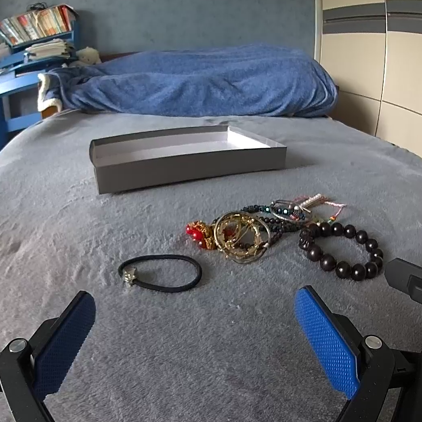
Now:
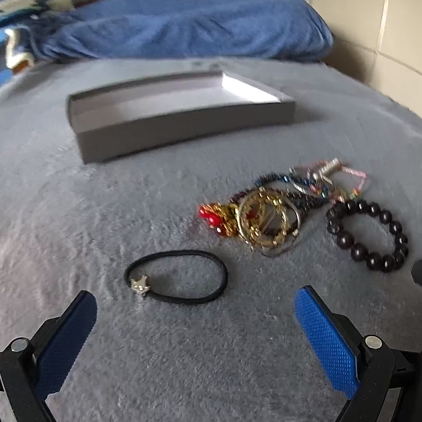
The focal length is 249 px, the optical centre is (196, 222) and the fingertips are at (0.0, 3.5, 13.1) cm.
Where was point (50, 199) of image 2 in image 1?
[69, 217]
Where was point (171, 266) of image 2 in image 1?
[157, 265]
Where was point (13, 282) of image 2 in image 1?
[29, 269]
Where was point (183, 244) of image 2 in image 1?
[170, 251]
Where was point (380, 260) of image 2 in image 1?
[349, 269]
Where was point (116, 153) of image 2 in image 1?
[127, 187]
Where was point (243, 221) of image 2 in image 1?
[219, 235]
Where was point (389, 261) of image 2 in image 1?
[360, 270]
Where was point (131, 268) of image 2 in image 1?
[125, 264]
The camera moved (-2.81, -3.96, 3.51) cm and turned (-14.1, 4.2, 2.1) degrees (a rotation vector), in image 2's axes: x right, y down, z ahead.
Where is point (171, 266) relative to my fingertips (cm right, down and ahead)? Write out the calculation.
Match in image 1: (157, 265)
Lens distortion: small
With the camera's turn undone = (157, 265) rotated by (14.1, -4.2, -2.1) degrees = (139, 205)
Disparity in y = 205 - 266 = -61 px
Pixels from centre = 205 - 222 = -17 px
Depth = (focal length * move down - pixels from centre * move ahead) / disparity = (249 * (-3.96) - (-17) * 3.51) / (-61) = (-986.04 - (-59.67)) / (-61) = -926.37 / (-61) = 15.2 cm
Right of the camera = (x - centre x) * depth / focal length = (171 - 196) * 15.2 / 249 = -1.5 cm
Down from the camera = (y - centre y) * depth / focal length = (266 - 222) * 15.2 / 249 = 2.7 cm
From the fingertips = (right, down, depth) - fingertips = (-1.5, 2.7, 15.2) - (0.0, 3.5, 13.1) = (-1.5, -0.8, 2.1) cm
Between the fingers? no
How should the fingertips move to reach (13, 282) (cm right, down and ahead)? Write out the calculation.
Match in image 1: (29, 269)
Lens distortion: noticeable, but triangulation still works here
With the camera's turn undone = (29, 269) rotated by (14.1, -4.2, -2.1) degrees = (6, 215)
Disparity in y = 215 - 282 = -67 px
Pixels from centre = 215 - 222 = -7 px
Depth = (focal length * move down - pixels from centre * move ahead) / disparity = (249 * (-3.96) - (-7) * 3.51) / (-67) = (-986.04 - (-24.57)) / (-67) = -961.47 / (-67) = 14.4 cm
Right of the camera: about -13.5 cm
Down from the camera: about 4.4 cm
From the fingertips = (right, down, depth) - fingertips = (-13.5, 4.4, 14.4) - (0.0, 3.5, 13.1) = (-13.5, 0.9, 1.3) cm
Between the fingers? no
